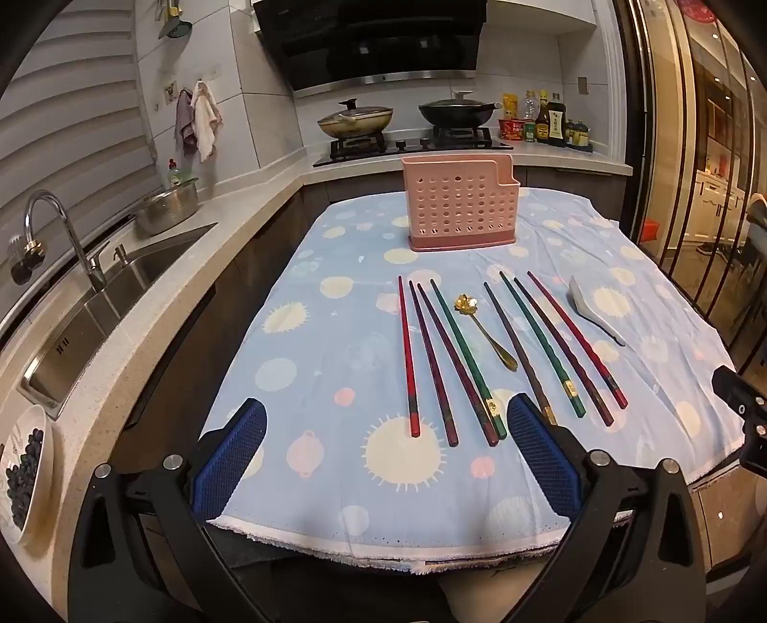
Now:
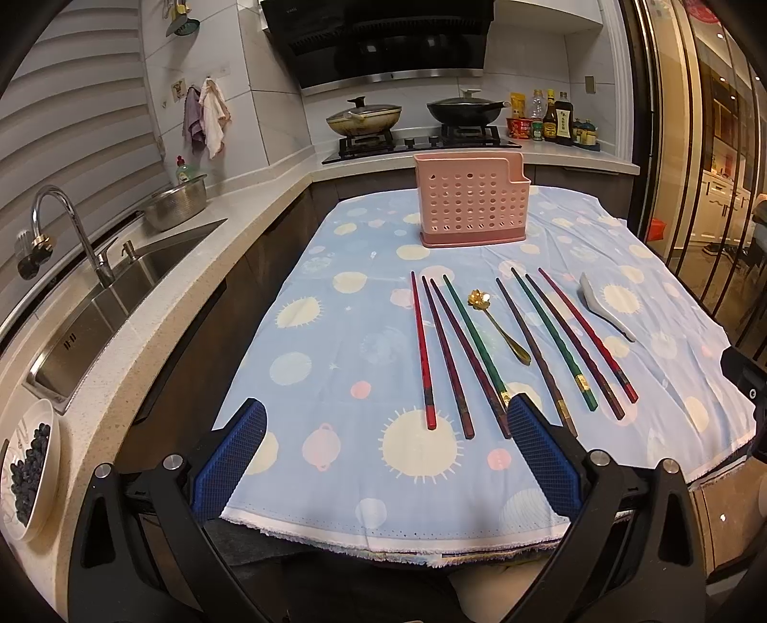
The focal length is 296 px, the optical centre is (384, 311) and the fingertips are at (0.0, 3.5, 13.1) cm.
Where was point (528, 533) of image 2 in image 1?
[513, 541]
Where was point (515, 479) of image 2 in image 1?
[499, 488]
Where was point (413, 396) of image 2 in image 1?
[396, 403]
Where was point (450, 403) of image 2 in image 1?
[434, 410]
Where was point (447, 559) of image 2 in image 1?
[431, 567]
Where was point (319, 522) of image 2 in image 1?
[302, 528]
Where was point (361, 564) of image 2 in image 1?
[347, 570]
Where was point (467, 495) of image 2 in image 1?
[449, 502]
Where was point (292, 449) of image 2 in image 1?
[277, 455]
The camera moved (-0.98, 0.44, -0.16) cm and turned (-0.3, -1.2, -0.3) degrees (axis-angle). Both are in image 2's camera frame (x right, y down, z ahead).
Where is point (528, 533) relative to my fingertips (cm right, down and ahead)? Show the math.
Same point in image 1: (513, 541)
Lens distortion: too large to triangulate
Depth by eye ≈ 14.5 cm
Right of the camera ≈ 10.2 cm
Down from the camera ≈ 15.7 cm
From the fingertips = (right, down, depth) − fingertips = (10.2, 15.7, 14.5) − (0.0, 3.5, 13.1) = (10.2, 12.2, 1.4) cm
Would the fingertips close on that exact spot? no
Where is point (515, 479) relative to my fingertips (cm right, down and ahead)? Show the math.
Same point in image 1: (499, 488)
Lens distortion: too large to triangulate
Depth by eye ≈ 18.1 cm
Right of the camera ≈ 9.9 cm
Down from the camera ≈ 12.7 cm
From the fingertips = (right, down, depth) − fingertips = (9.9, 12.7, 18.1) − (0.0, 3.5, 13.1) = (9.9, 9.2, 5.0) cm
Would the fingertips close on that exact spot? no
